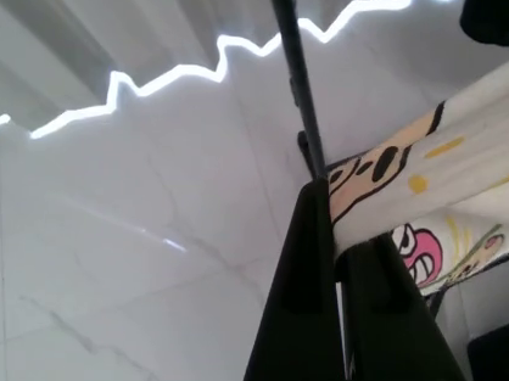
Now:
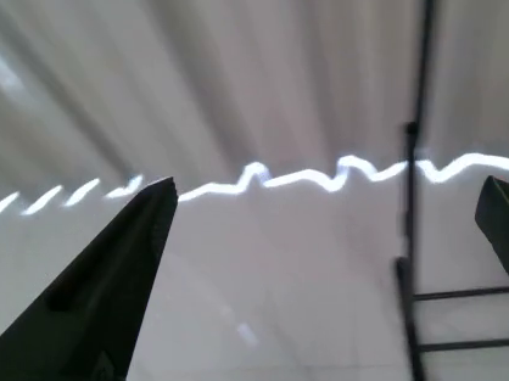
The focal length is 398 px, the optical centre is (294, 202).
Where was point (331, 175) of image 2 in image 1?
[213, 64]
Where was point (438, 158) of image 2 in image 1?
[322, 16]
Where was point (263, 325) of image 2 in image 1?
[182, 240]
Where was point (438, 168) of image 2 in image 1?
[324, 29]
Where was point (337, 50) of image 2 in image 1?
out of view
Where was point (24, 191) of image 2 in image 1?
out of view
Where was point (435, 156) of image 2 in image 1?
[318, 14]
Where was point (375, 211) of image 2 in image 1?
[267, 89]
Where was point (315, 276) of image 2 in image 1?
[223, 175]
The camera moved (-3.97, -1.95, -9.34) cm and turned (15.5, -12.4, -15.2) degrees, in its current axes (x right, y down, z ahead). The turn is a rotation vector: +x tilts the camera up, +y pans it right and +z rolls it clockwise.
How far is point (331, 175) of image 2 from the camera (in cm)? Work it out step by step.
In image 1: (213, 64)
Lens distortion: small
Without the rotation = (213, 64) rotated by (-15.5, 12.4, 15.2) degrees = (324, 173)
Disparity in x = 324 - 331 = -7 px, too small to triangulate
Depth ~ 140.3 cm
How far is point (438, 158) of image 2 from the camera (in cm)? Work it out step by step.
In image 1: (322, 16)
Lens distortion: small
Without the rotation = (322, 16) rotated by (-15.5, 12.4, 15.2) degrees = (438, 153)
Disparity in y = 153 - 158 = -5 px, too small to triangulate
Depth ~ 130.2 cm
